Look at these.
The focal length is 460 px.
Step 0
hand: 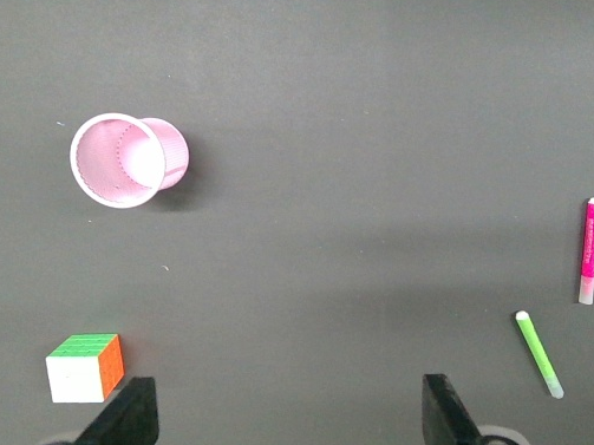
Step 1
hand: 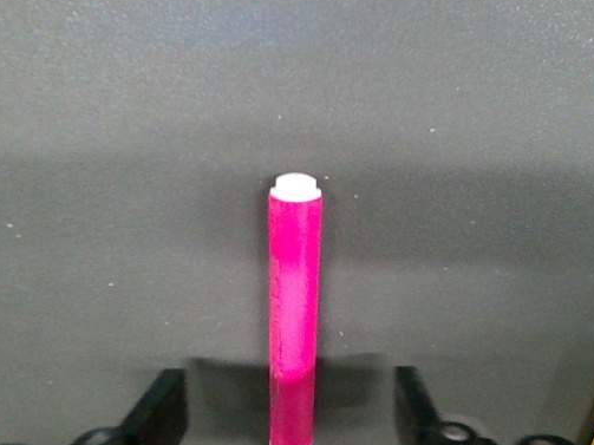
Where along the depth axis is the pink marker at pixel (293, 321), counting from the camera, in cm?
14.3 cm
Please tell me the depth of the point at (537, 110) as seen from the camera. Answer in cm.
13.5 cm
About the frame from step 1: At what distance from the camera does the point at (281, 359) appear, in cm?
14.9 cm
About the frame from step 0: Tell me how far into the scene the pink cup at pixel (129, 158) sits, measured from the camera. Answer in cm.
51.8 cm
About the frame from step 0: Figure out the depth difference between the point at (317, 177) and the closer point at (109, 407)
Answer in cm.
40.6 cm
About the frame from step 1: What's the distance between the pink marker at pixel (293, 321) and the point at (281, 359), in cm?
1.5 cm
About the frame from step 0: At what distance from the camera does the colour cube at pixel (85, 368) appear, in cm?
53.9 cm
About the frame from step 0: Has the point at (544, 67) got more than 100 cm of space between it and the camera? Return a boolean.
false
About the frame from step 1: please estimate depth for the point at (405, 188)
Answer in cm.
14.3 cm
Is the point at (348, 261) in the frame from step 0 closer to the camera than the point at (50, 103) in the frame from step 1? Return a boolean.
false
